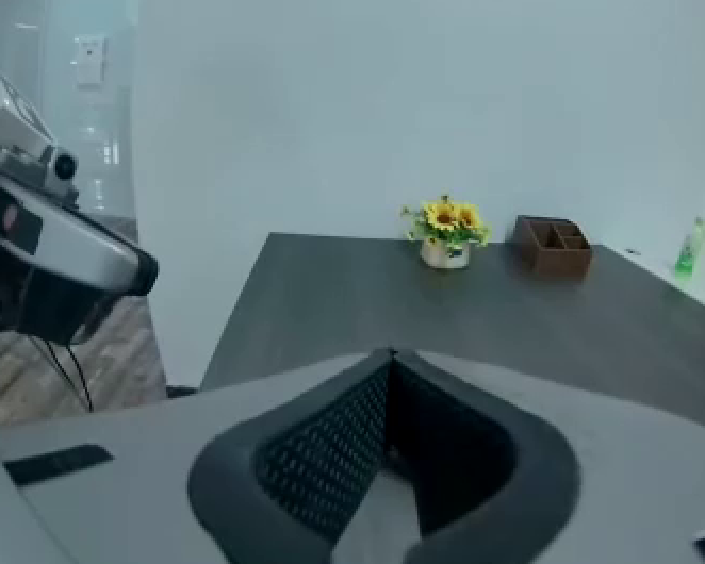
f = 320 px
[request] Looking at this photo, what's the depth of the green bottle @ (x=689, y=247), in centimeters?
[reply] It's 72.6 centimeters away.
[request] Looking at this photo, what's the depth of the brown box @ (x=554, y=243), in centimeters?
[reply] It's 83.8 centimeters away.
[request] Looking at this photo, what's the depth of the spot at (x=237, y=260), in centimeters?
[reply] It's 98.2 centimeters away.
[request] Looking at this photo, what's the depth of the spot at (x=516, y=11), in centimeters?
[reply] It's 61.4 centimeters away.
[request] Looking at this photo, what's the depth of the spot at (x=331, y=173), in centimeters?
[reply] It's 85.3 centimeters away.
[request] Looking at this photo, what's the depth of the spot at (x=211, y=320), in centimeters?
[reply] It's 109.5 centimeters away.
